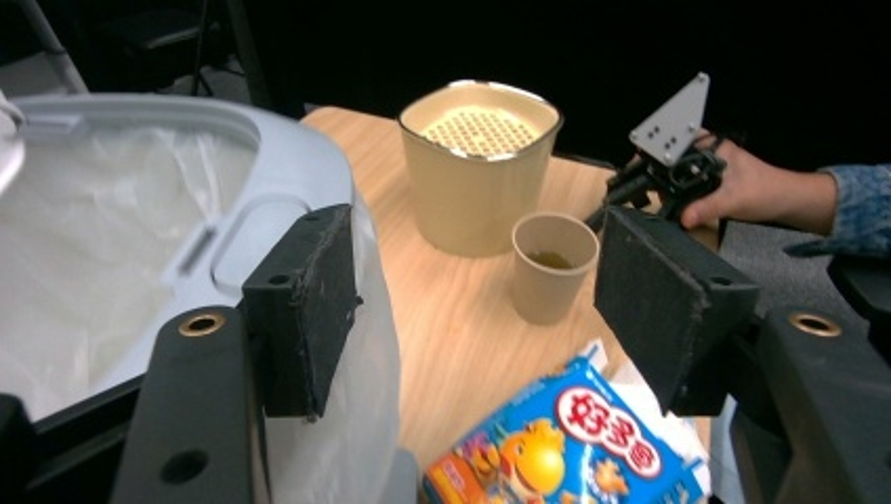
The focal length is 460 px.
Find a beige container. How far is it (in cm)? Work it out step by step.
Position in the image: (480, 129)
Edge pixels: (442, 248), (492, 83)
Size in pixels = √((492 − 442)² + (248 − 83)²) = 172 px
Physical size ≈ 18.9 cm
Distance = focal length × physical size ÷ size in pixels = 460 × 18.9 ÷ 172 = 50.5 cm
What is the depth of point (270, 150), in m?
0.167
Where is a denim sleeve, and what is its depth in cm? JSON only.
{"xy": [862, 225], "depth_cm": 41.6}
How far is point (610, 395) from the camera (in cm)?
33.3
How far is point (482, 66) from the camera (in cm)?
127.8
